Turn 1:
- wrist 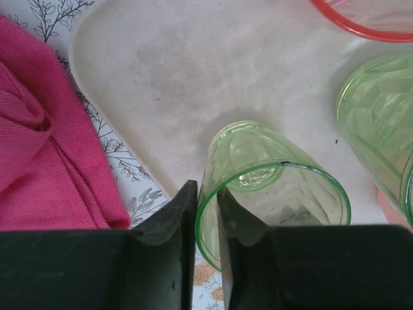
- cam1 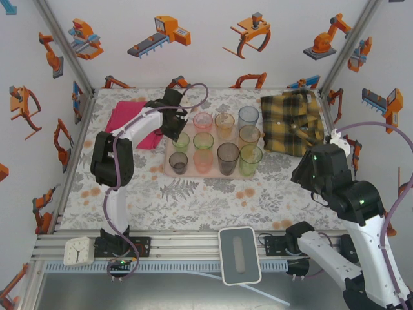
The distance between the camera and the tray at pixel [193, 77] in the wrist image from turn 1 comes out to 166 mm.
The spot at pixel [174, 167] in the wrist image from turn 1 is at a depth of 197 mm.
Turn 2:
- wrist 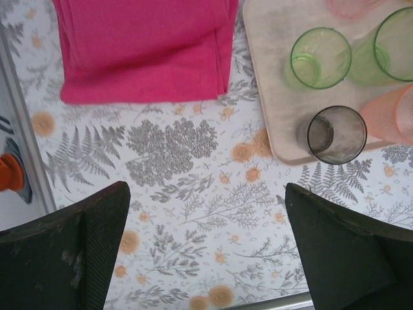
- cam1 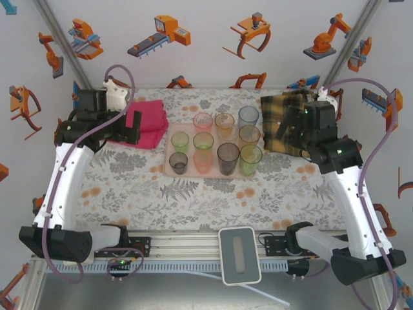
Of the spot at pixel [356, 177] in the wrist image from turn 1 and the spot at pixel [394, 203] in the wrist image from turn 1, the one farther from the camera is the spot at pixel [356, 177] in the wrist image from turn 1.
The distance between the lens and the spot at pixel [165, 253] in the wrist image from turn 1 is 46 mm.
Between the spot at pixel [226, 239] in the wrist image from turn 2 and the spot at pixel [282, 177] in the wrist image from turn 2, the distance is 136 mm.
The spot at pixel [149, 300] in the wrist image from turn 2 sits 429 mm from the camera.
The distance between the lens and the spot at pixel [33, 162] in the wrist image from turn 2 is 433 mm.
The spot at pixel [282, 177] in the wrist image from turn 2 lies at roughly 399 mm from the camera.
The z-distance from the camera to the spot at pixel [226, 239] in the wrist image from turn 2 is 413 mm.
